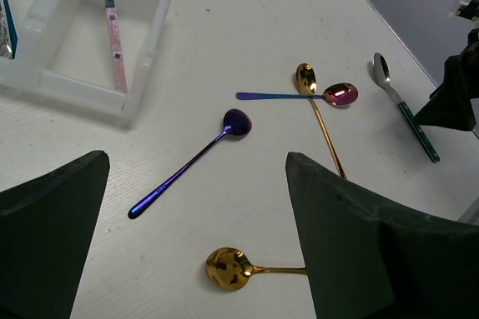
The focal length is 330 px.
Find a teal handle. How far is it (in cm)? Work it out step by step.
Pixel: (422, 137)
Edges: (400, 102), (437, 161)
Apparent size = √((437 − 400)² + (161 − 102)²) = 70 px
Actual size ≈ 11.6 cm
Distance from the camera = focal length × actual size / apparent size = 330 × 11.6 / 70 = 54.7 cm
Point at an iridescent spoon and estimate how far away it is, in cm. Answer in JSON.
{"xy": [236, 122], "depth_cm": 43.3}
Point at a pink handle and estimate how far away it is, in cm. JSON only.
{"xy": [112, 21], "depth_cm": 38.6}
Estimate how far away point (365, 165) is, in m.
0.495
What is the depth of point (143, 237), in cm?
34.6
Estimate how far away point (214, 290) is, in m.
0.348
